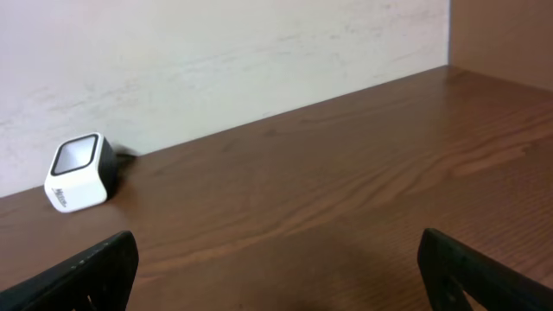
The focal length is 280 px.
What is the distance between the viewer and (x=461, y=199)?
300 mm

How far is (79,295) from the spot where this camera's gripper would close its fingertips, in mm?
55

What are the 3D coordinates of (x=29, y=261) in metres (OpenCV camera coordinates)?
(-0.335, 0.147, 0.382)

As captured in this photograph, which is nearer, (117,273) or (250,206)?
(117,273)

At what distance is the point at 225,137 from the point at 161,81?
0.532 ft

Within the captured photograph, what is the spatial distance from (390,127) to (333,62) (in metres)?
0.205

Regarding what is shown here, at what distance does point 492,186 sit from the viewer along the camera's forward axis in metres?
0.305

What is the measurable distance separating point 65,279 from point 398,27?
0.667 meters

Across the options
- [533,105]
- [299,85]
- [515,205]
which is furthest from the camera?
[299,85]

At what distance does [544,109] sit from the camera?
15.97 inches

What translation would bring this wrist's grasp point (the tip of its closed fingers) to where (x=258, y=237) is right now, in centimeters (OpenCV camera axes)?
(-1.7, 6.0, 22.8)

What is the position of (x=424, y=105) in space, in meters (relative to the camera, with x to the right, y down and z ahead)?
(0.268, -0.086, 0.495)

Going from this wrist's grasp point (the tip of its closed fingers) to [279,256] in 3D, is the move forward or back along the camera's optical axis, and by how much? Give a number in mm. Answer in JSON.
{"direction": "forward", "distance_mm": 198}

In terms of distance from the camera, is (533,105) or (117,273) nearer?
(117,273)

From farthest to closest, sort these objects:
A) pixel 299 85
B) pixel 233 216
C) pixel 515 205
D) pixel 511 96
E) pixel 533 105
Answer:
pixel 299 85
pixel 511 96
pixel 533 105
pixel 233 216
pixel 515 205

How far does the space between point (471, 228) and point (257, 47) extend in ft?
1.470

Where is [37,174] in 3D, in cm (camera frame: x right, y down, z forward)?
(-48.3, 4.2, 56.7)

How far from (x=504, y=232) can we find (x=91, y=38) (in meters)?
0.634

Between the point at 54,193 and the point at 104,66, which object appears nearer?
the point at 54,193

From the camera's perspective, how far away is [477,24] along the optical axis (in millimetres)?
537

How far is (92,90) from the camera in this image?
0.516 m

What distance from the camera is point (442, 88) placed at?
1.770 ft

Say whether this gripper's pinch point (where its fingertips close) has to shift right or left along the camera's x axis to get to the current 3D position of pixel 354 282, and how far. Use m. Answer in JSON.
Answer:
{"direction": "right", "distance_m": 0.072}

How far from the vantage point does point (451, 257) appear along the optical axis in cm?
7.9

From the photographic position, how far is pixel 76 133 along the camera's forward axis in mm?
545

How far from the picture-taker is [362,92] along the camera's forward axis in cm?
60.7

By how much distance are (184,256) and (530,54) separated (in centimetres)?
61.6
